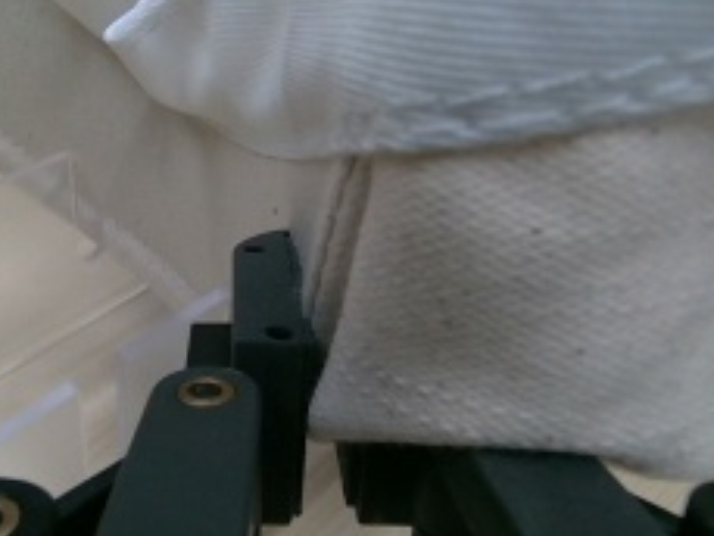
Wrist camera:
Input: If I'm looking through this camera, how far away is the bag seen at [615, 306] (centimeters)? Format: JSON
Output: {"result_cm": 6.9}
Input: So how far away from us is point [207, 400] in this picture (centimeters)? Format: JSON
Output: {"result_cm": 7.3}
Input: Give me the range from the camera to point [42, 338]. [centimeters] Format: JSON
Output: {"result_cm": 20.7}
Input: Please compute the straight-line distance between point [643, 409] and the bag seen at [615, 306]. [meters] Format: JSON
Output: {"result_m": 0.012}
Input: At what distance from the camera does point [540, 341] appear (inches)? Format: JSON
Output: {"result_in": 2.8}
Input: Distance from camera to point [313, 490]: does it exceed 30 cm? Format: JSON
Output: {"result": false}
